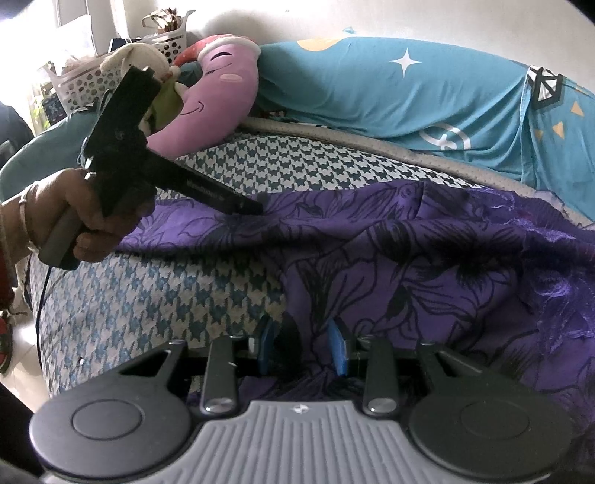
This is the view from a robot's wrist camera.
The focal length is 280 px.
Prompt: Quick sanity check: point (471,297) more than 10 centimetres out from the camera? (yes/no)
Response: yes

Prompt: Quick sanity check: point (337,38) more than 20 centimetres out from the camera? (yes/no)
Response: yes

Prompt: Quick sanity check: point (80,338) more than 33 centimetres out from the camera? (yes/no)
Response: no

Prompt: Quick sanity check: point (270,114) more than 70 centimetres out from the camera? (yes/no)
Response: no

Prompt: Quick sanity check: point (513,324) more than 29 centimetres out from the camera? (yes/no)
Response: no

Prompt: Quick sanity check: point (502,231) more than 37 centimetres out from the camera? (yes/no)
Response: no

